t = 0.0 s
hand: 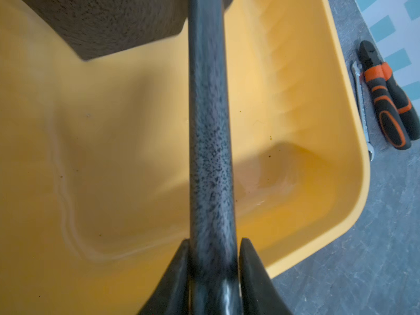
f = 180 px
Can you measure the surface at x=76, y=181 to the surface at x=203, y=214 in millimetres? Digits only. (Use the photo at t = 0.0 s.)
120
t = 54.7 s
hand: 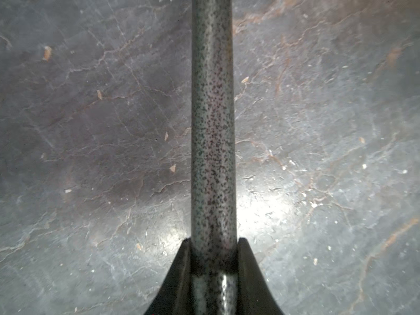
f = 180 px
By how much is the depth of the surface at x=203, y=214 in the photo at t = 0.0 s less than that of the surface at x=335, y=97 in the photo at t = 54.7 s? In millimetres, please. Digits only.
86
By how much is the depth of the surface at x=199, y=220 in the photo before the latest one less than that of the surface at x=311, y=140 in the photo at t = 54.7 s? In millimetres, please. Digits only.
86
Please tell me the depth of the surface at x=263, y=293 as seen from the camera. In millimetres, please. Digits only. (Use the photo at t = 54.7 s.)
54
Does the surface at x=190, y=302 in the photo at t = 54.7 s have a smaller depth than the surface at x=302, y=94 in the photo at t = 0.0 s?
yep
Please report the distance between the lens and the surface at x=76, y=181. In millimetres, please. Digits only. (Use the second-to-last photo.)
139
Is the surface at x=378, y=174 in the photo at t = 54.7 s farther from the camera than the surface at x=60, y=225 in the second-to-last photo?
yep
